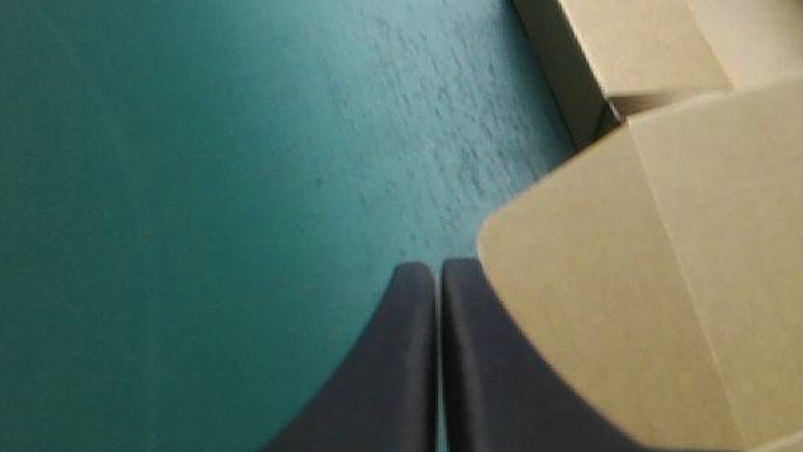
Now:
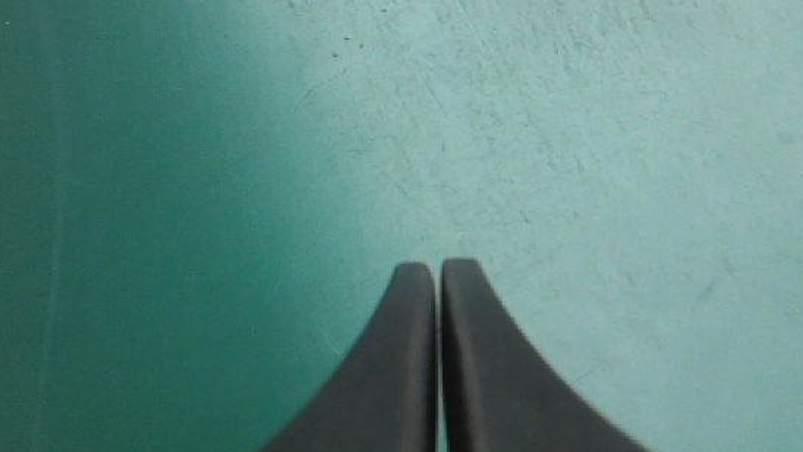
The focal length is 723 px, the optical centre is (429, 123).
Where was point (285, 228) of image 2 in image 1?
hidden
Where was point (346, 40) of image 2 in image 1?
[413, 238]
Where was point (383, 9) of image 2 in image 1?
[447, 207]
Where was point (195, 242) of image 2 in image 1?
hidden
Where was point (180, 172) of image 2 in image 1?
[262, 371]
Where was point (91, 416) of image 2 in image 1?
out of view
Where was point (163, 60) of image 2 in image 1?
[247, 255]
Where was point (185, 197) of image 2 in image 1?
[266, 398]
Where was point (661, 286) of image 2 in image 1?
out of view
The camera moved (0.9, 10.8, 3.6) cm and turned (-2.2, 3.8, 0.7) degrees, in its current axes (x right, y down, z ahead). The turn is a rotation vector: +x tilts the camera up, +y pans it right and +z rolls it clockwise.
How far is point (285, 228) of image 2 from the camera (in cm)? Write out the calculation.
Same point in image 1: hidden, so can't triangulate
Depth by eye ~ 38.6 cm
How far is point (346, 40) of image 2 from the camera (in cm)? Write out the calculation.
Same point in image 1: (413, 238)
Lens distortion: small
With the camera's turn undone = (413, 238) rotated by (2.2, -3.8, -0.7) degrees = (366, 211)
Disparity in y = 211 - 40 = 171 px
Pixels from centre = 211 - 123 = 88 px
Depth = (focal length * move down - pixels from centre * move ahead) / disparity = (723 * 10.8 - 88 * 3.6) / 171 = (7808.4 - 316.8) / 171 = 7491.6 / 171 = 43.8 cm
